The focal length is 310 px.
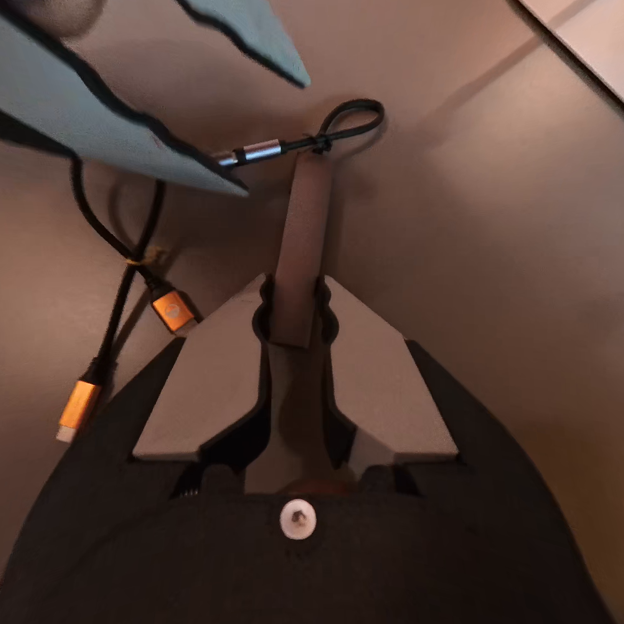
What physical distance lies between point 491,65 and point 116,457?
0.281 meters

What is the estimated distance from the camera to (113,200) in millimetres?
166

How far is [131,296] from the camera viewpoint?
157 mm

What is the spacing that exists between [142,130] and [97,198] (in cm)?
8.3

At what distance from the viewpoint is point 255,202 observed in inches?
6.76

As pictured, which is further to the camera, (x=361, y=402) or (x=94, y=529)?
(x=361, y=402)

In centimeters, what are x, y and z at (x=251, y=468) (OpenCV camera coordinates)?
(-2.9, 7.3, 14.5)

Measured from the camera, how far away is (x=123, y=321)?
15.4 cm

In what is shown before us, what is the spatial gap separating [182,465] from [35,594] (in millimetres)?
25

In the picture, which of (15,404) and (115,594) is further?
(15,404)

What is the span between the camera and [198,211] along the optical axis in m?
0.168

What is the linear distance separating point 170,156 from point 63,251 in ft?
0.311

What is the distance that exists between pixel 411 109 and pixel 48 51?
18.0 centimetres

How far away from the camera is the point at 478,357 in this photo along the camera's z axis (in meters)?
0.164

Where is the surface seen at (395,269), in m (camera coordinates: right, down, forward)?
(0.045, -0.024, 0.170)

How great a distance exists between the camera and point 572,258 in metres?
0.179

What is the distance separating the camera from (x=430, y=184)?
18.2 centimetres

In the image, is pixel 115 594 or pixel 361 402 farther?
pixel 361 402

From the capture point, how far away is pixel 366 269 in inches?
6.65

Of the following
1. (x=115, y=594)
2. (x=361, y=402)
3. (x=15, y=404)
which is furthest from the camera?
(x=15, y=404)

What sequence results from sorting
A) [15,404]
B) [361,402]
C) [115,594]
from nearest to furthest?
[115,594] → [361,402] → [15,404]

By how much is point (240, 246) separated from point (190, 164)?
0.054 meters

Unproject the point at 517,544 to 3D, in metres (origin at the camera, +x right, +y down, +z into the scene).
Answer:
(0.033, 0.038, 0.053)
